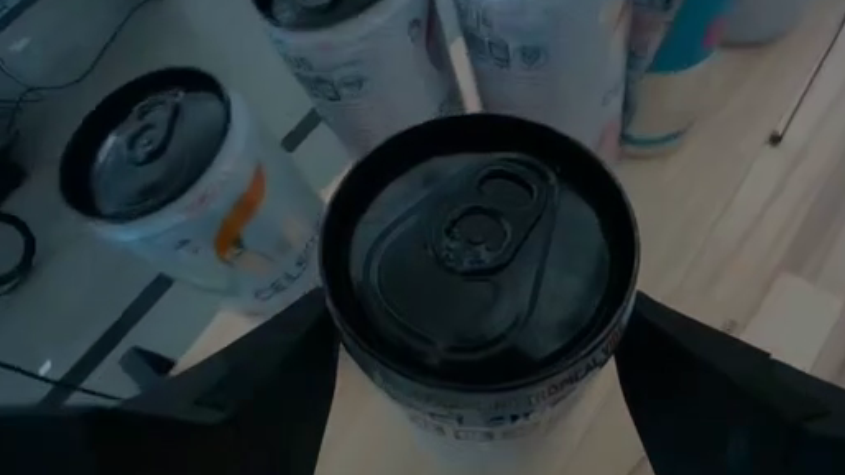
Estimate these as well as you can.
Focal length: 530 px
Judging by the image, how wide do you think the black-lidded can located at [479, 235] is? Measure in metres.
0.053m.
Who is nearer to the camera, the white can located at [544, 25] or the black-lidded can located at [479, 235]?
The black-lidded can.
